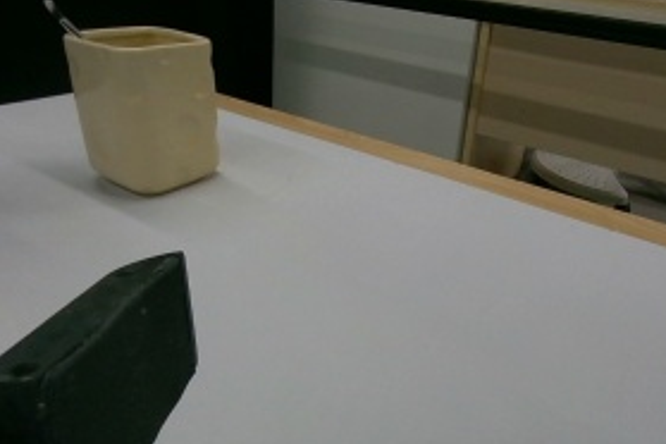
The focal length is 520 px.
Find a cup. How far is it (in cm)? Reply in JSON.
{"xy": [142, 70], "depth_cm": 34.8}
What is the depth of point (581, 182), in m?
1.83
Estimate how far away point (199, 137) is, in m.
0.40
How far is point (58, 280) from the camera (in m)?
0.29
